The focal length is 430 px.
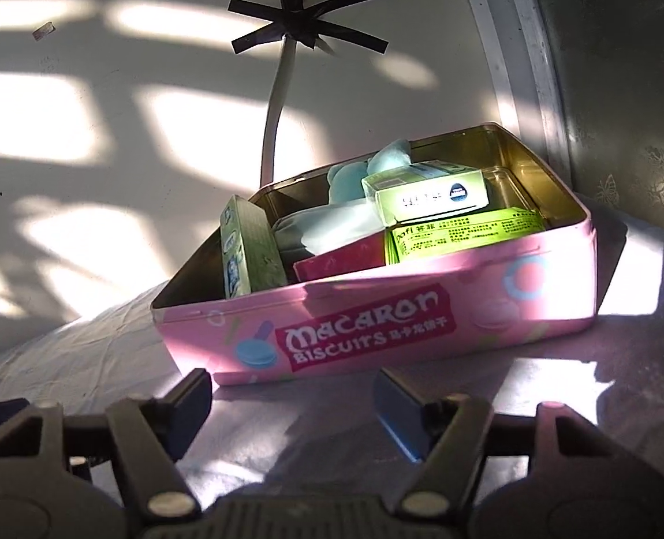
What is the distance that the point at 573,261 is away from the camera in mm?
202

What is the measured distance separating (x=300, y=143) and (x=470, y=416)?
1.585 ft

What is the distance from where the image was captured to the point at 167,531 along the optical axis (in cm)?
4.7

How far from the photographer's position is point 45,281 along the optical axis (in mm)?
507

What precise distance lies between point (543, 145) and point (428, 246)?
409 mm

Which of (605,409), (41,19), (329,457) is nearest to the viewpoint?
(605,409)

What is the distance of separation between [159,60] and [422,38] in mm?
338

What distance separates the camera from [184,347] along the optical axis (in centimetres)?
27.9

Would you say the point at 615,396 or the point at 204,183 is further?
the point at 204,183

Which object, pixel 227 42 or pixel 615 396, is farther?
pixel 227 42

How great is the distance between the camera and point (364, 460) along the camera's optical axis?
0.20 metres

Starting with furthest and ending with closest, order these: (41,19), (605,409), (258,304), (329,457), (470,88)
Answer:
(470,88) → (41,19) → (258,304) → (329,457) → (605,409)

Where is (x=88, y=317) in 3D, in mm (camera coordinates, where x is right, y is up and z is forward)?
(-338, -66, 524)

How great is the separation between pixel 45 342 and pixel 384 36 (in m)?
0.62

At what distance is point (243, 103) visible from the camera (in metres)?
0.49

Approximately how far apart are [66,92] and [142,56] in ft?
0.35

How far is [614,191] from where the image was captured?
0.46 metres

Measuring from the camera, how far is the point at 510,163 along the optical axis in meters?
0.42

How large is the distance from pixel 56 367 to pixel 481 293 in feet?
1.46

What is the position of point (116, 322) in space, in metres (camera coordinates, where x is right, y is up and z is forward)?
(-0.257, -0.063, 0.464)

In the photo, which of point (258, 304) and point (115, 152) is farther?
point (115, 152)

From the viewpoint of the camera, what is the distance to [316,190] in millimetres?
512

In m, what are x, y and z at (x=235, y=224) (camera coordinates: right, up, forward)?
(-0.083, 0.039, 0.359)
